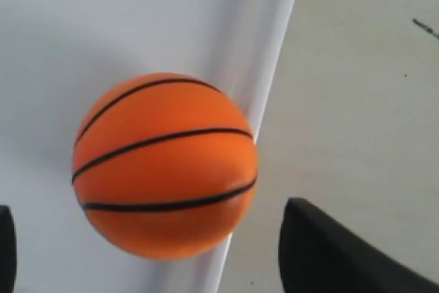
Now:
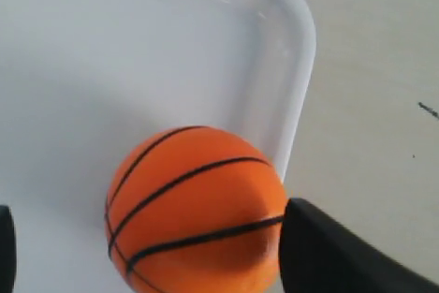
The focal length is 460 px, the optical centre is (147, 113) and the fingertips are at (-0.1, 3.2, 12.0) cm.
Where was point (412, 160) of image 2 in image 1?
[405, 82]
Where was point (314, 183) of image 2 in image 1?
[297, 110]
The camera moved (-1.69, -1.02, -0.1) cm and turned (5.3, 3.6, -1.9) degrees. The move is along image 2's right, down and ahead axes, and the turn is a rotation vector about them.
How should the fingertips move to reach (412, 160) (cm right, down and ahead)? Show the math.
In image 1: (405, 82)
Lens distortion: small
With the camera's turn undone = (405, 82) rotated by (-5.3, -3.6, 1.9) degrees = (368, 133)
Disparity in x = 368 - 412 = -44 px
Pixels from centre = 368 - 147 = 221 px
Depth = (focal length · move right - pixels from centre · move ahead) / disparity = (460 · (-1.69) - 221 · (-0.1)) / (-44) = (-777.4 - (-22.1)) / (-44) = -755.3 / (-44) = 17.2 cm
Right of the camera = (x - centre x) · depth / focal length = (412 - 147) · 17.2 / 460 = 9.9 cm
Down from the camera = (y - centre y) · depth / focal length = (160 - 113) · 17.2 / 460 = 1.8 cm
From the fingertips = (right, down, depth) - fingertips = (9.9, 1.8, 17.2) - (-0.1, 3.2, 12.0) = (10.0, -1.4, 5.2) cm
Between the fingers? no
